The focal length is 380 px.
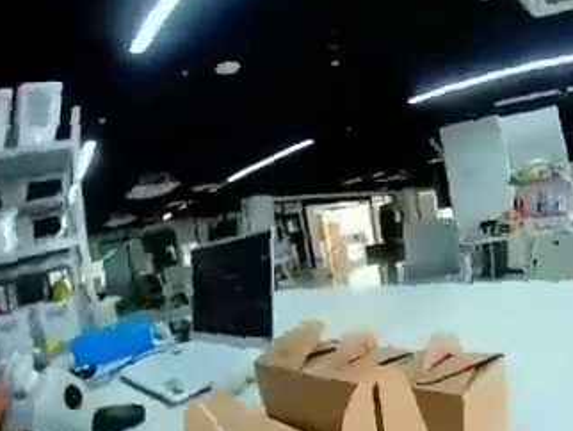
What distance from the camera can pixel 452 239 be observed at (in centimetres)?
282.3

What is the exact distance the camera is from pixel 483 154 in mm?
4799

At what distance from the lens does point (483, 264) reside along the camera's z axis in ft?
13.04

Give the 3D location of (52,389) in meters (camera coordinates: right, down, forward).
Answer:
(-0.202, 0.128, 0.244)

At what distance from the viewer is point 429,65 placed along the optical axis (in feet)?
11.36

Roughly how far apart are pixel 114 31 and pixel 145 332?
91.55 inches

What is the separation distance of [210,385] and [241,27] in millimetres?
2769

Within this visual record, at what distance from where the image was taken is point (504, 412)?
0.29 meters

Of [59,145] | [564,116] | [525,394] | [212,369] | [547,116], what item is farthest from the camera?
[564,116]

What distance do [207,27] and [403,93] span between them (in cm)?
248.3

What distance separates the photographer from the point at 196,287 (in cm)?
96.4

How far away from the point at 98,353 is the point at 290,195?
4777 mm

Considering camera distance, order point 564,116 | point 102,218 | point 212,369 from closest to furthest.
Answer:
point 212,369 → point 564,116 → point 102,218

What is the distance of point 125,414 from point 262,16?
2791mm

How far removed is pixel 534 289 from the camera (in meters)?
0.84

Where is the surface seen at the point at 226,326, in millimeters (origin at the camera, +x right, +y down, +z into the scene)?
(-142, 252, 835)

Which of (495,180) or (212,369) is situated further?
(495,180)

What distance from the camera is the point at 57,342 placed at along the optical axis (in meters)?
1.72

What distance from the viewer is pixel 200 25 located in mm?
2564

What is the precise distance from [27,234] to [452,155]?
535.4cm

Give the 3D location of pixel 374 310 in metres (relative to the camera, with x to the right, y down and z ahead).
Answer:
(0.245, 0.263, 1.000)

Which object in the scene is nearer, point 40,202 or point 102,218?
point 40,202

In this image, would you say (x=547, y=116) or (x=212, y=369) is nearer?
(x=212, y=369)
